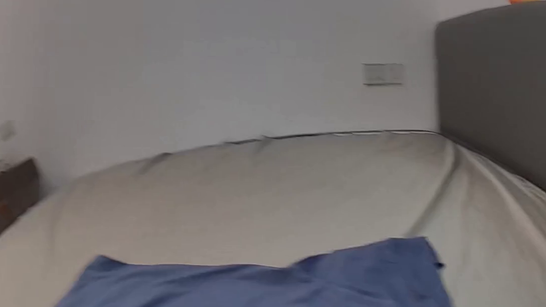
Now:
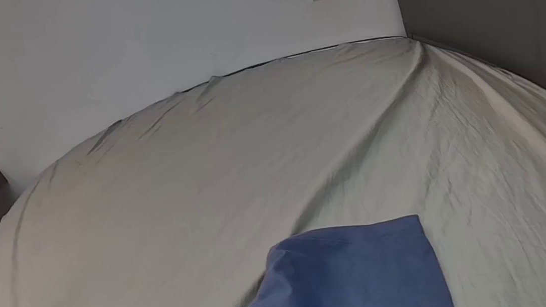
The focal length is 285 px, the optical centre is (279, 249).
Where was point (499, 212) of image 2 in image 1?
[507, 291]
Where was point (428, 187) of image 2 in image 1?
[457, 268]
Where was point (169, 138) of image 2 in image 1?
[228, 185]
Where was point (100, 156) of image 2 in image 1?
[150, 182]
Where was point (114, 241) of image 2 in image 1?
[182, 265]
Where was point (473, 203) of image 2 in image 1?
[489, 284]
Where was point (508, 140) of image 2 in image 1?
[517, 239]
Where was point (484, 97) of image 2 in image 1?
[502, 201]
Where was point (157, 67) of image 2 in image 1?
[215, 113]
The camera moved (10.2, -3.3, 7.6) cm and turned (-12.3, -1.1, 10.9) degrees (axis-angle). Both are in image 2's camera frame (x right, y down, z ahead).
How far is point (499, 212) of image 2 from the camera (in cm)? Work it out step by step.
Match in image 1: (507, 291)
Lens distortion: too large to triangulate
Depth by eye ≈ 23.5 cm
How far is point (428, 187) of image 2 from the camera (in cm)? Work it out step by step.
Match in image 1: (457, 268)
Lens distortion: too large to triangulate
Depth by eye ≈ 28.7 cm
